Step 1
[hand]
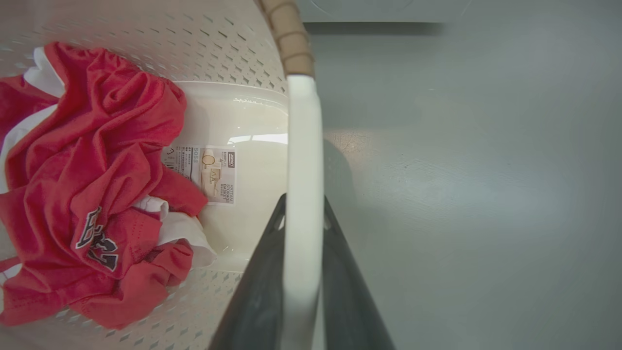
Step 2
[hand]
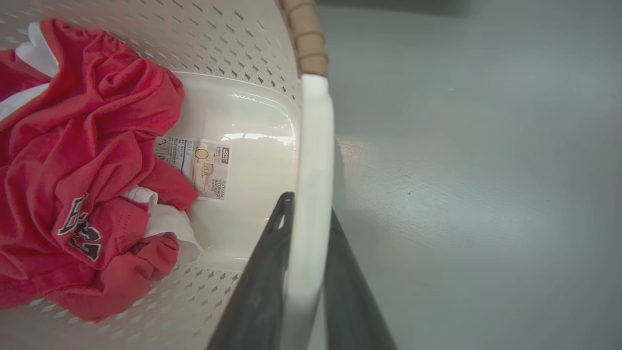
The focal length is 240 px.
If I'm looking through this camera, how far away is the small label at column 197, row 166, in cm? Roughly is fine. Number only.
24
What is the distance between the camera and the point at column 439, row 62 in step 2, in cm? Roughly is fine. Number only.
19
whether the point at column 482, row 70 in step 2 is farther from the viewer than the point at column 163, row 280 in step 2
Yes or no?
no
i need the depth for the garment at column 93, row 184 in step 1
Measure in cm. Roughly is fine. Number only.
16
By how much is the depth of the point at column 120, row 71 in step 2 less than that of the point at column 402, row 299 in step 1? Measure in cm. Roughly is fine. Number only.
5
